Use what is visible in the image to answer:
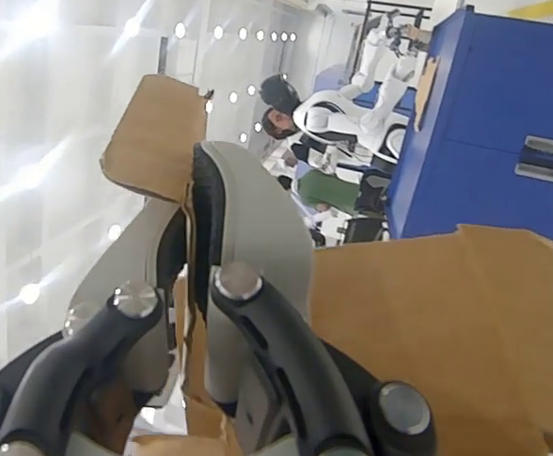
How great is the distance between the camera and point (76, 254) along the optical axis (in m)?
4.900

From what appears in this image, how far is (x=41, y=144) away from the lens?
13.687 ft

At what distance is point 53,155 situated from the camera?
14.205 feet

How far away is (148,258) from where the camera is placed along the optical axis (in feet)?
0.323

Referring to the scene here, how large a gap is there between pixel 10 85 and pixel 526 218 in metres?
4.112

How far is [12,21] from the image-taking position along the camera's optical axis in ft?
11.854

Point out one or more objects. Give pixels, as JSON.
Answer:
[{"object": "cardboard", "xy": [500, 355]}]

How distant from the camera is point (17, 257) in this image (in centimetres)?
416.8

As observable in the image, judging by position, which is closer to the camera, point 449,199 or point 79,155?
point 449,199

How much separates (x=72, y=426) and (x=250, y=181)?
0.208 ft

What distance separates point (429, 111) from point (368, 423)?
4.433 ft

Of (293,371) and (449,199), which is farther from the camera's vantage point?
(449,199)

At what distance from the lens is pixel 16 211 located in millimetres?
4045

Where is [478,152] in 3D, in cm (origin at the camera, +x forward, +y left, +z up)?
(120.6, -49.7, 19.1)

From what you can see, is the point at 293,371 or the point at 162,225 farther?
the point at 162,225

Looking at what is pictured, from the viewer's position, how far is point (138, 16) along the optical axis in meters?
5.126

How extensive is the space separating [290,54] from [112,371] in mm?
7603

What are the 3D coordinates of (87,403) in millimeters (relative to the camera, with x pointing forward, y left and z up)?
(73, 29, -29)
